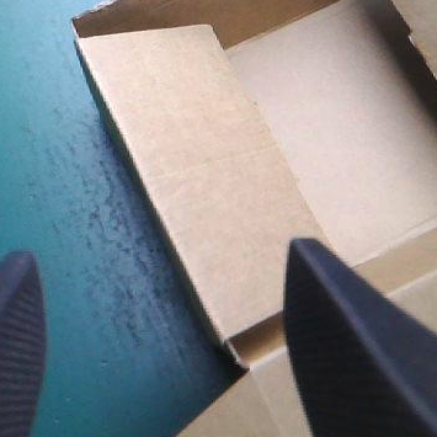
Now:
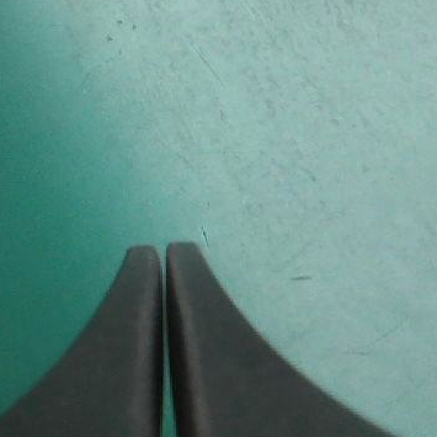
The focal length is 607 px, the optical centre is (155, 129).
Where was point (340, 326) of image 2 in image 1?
out of view
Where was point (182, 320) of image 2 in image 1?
on the gripper
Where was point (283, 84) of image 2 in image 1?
out of view
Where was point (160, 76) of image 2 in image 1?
out of view
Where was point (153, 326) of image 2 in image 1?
on the gripper
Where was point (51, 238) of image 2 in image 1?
out of view
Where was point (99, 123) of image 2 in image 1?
out of view
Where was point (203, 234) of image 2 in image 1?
out of view
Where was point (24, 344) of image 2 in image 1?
out of view
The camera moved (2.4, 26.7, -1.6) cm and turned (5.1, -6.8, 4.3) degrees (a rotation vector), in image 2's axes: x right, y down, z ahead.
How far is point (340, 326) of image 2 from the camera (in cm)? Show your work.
In image 1: out of view, so can't triangulate
Depth by eye: about 27.8 cm
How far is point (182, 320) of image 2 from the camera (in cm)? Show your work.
In image 1: it moves with the camera, so can't triangulate
Depth by eye: about 8.8 cm
